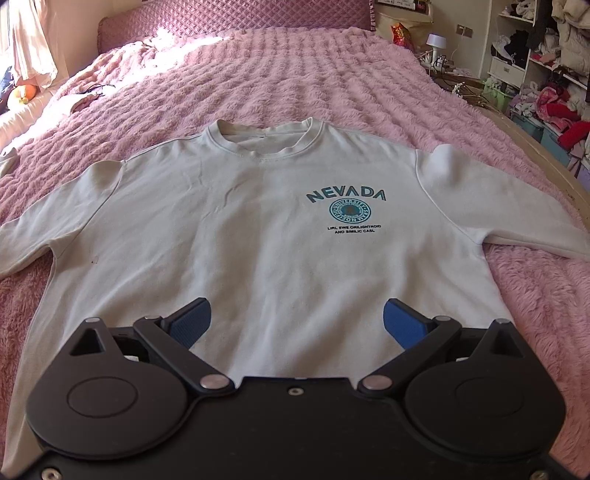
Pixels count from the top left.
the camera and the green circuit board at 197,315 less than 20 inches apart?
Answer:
not in frame
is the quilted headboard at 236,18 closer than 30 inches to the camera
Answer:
no
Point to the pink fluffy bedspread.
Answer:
332,74
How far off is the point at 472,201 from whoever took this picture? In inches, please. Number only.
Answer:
11.8
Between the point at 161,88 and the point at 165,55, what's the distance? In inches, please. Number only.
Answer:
27.6
